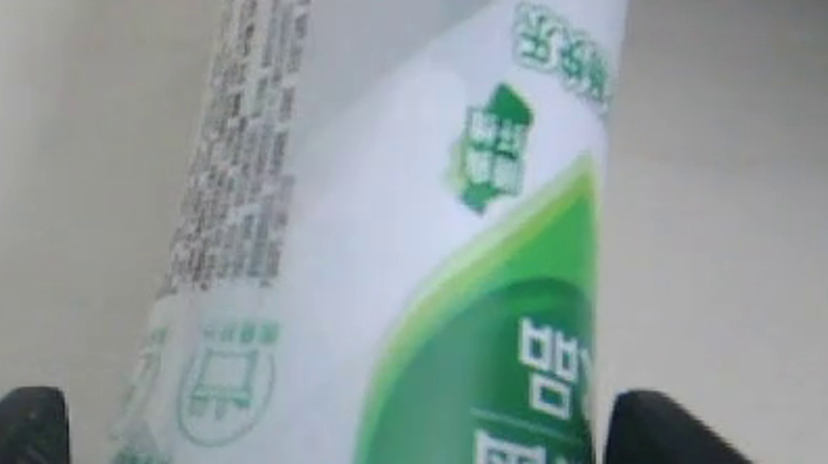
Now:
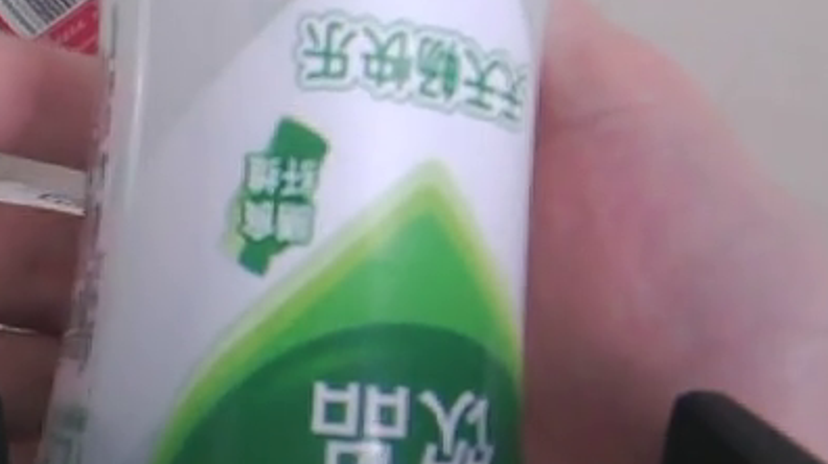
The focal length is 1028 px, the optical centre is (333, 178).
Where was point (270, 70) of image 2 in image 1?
moved
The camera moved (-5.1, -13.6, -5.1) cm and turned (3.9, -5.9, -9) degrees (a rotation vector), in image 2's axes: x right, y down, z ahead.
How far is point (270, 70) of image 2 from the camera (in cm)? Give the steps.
Same point in image 1: it moved, so can't triangulate
Depth ≈ 9.5 cm
